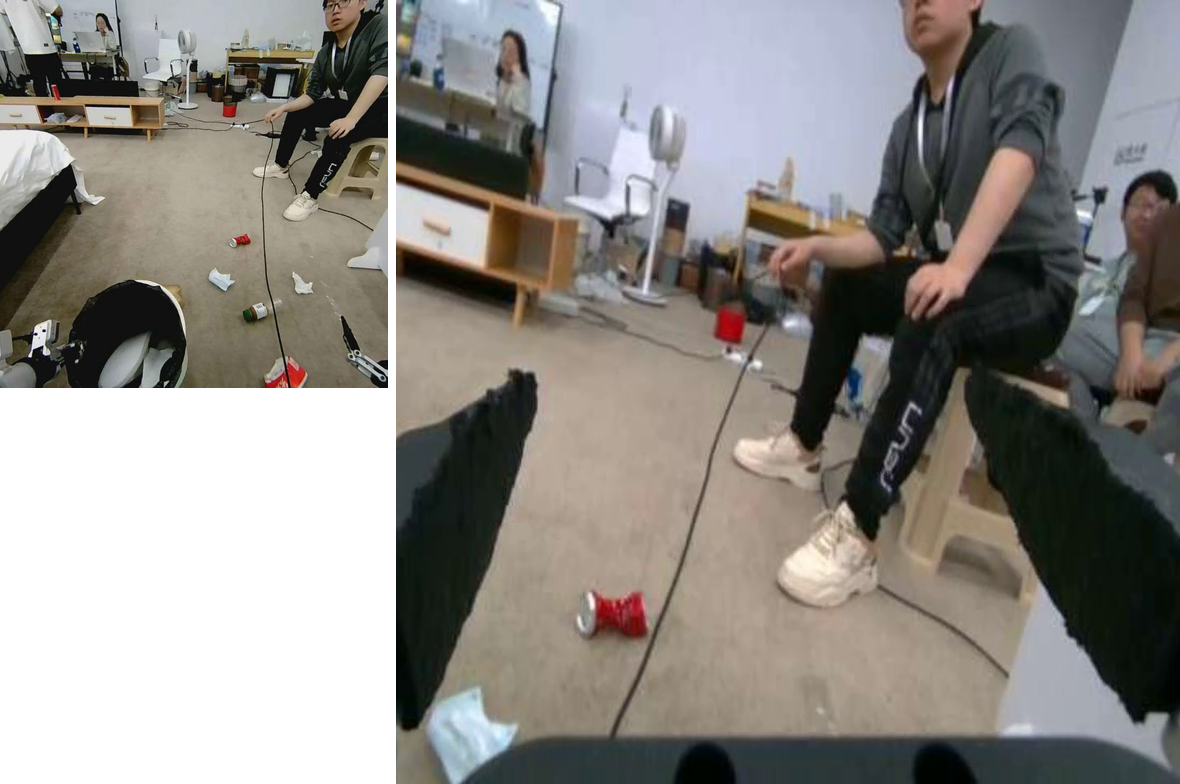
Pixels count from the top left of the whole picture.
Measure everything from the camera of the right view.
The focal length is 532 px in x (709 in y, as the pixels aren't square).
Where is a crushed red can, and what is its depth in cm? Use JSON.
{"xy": [615, 616], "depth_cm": 85.2}
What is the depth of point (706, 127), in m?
5.05
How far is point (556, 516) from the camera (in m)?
1.11
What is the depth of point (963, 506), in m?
1.36
